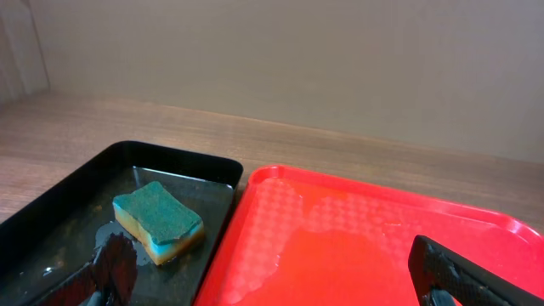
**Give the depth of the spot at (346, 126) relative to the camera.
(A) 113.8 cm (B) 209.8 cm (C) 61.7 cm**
(C) 61.7 cm

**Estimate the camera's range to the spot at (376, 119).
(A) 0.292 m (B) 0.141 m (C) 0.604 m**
(C) 0.604 m

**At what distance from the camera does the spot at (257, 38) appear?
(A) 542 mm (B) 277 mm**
(A) 542 mm

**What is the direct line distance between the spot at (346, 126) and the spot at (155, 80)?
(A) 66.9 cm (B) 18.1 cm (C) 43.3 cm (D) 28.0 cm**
(C) 43.3 cm

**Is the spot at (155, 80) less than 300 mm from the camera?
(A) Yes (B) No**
(B) No

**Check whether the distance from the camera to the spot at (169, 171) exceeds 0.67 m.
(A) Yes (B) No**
(B) No

